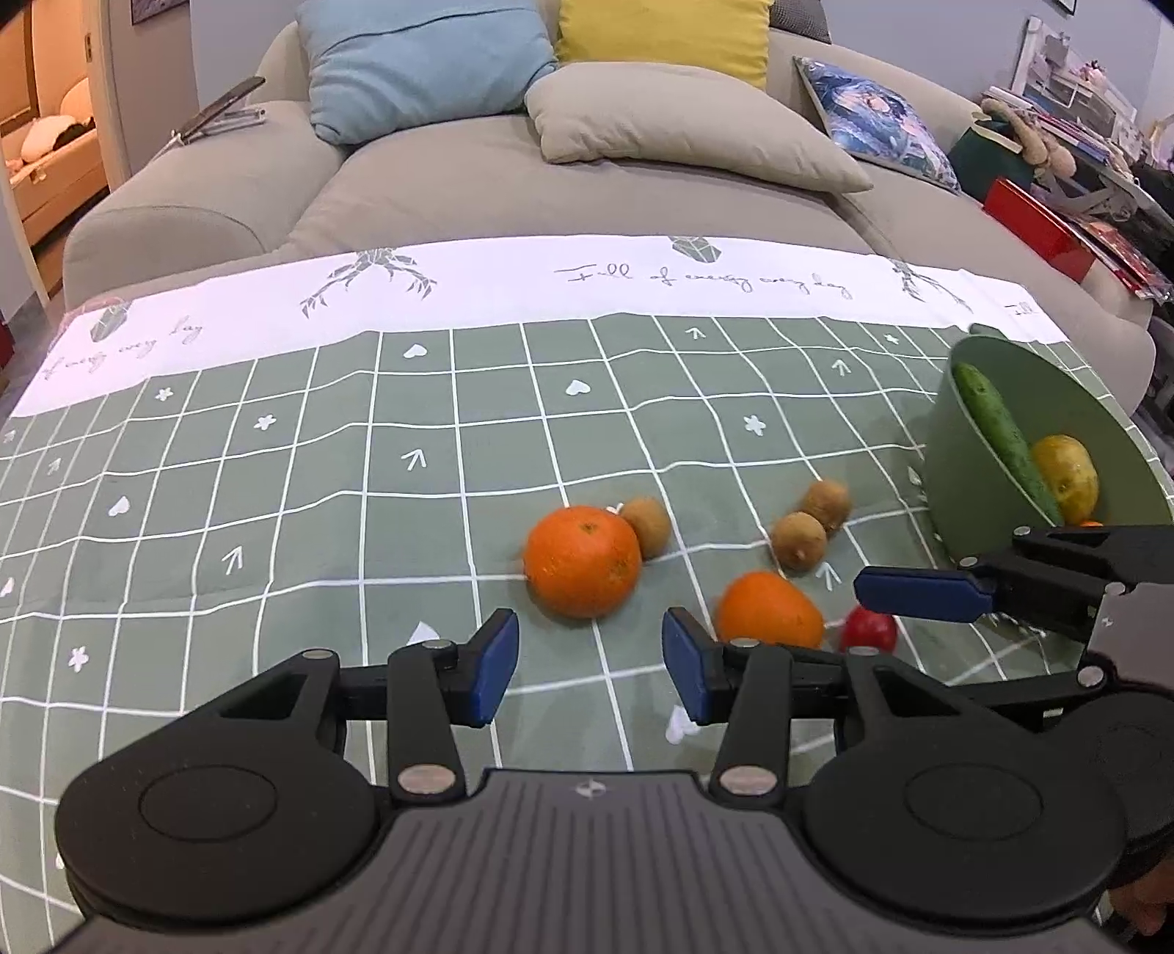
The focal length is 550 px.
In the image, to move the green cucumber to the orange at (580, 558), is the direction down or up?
down

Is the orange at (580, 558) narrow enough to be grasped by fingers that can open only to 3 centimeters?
no

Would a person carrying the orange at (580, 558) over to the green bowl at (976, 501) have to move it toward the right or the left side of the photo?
right

